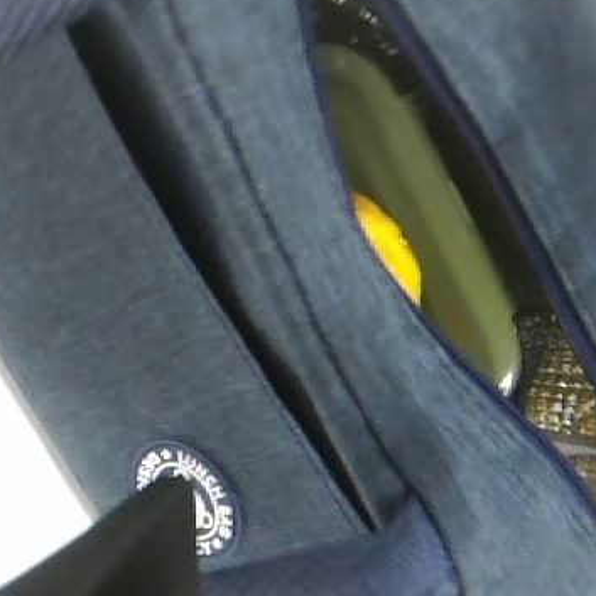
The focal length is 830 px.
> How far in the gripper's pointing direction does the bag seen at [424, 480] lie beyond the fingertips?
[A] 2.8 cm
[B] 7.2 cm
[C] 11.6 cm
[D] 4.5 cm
[D] 4.5 cm
